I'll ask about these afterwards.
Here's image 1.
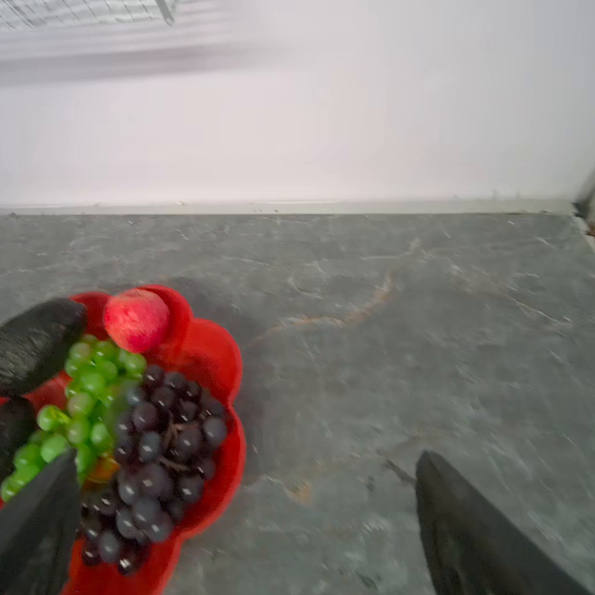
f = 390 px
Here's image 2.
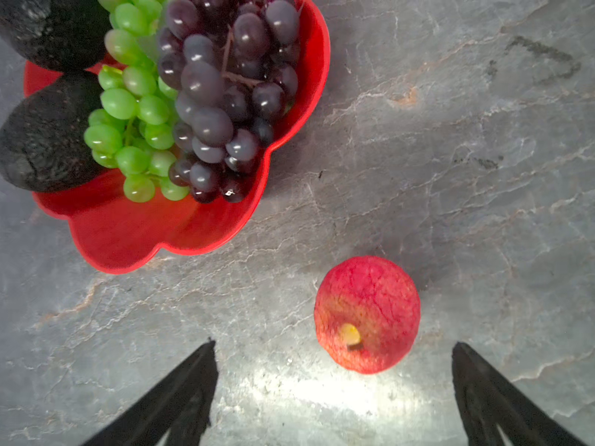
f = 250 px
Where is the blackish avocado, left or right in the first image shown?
Left.
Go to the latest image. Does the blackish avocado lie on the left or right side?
Left.
